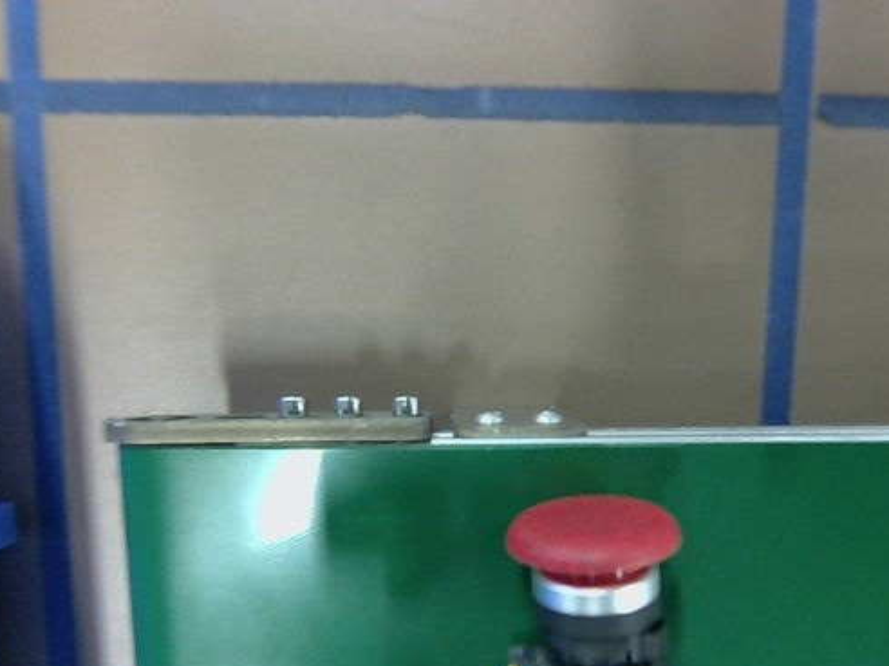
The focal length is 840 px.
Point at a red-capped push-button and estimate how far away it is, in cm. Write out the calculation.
Location: (600, 540)
Endpoints: (506, 541), (680, 541)
Size in the image = 680 - 506 = 174 px
Real size ≈ 4.2 cm
Distance from the camera = focal length × real size / size in the image = 840 × 4.2 / 174 = 20.3 cm
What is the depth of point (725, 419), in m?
0.28
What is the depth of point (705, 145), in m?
0.27
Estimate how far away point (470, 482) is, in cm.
20.9
